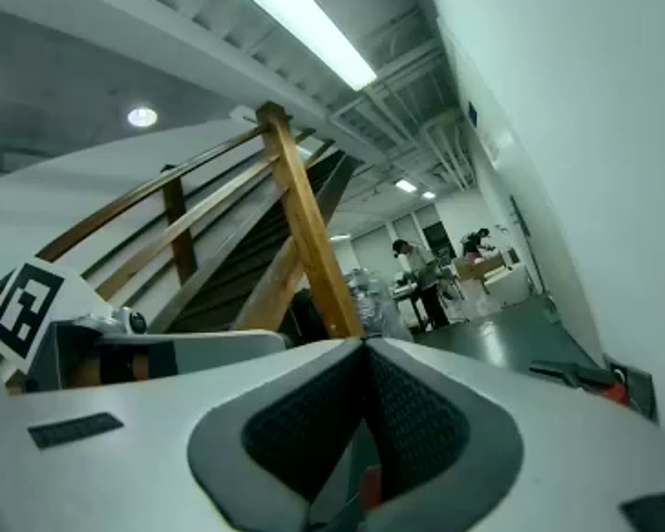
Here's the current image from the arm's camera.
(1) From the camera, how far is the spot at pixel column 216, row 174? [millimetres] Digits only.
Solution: 2947
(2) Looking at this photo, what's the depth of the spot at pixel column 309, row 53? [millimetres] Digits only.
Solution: 1621
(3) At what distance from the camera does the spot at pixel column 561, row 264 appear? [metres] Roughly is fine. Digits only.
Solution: 1.22
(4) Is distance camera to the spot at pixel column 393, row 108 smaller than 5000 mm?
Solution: yes
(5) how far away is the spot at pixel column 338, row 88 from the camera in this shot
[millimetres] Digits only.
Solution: 2097
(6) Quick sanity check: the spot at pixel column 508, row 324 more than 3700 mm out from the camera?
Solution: no
